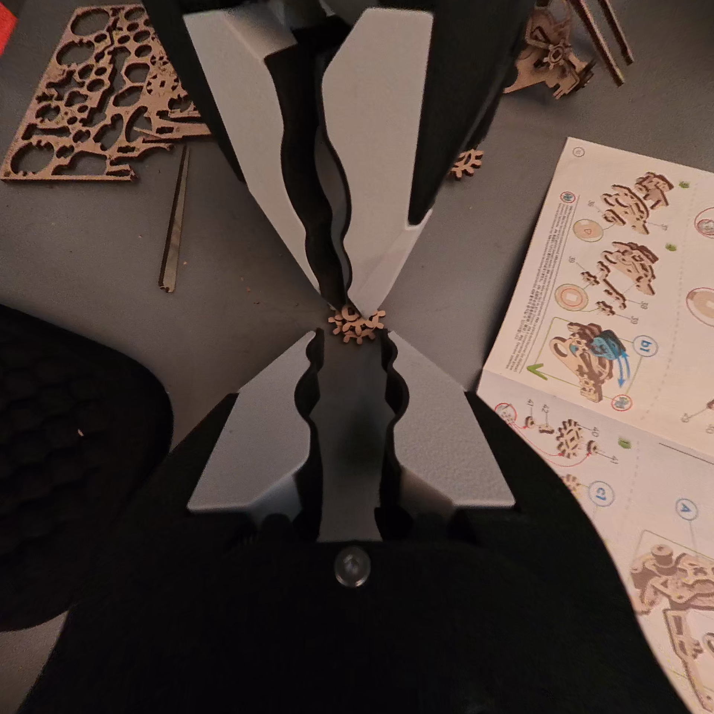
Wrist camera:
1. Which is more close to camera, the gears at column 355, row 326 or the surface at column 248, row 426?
the surface at column 248, row 426
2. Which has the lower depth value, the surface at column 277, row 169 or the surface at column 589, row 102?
the surface at column 277, row 169
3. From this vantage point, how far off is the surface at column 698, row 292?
5.7 inches
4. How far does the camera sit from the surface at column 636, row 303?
5.7 inches
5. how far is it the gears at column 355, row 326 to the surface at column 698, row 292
6.6 inches
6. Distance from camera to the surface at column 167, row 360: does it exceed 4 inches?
yep
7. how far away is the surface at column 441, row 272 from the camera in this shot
6.5 inches
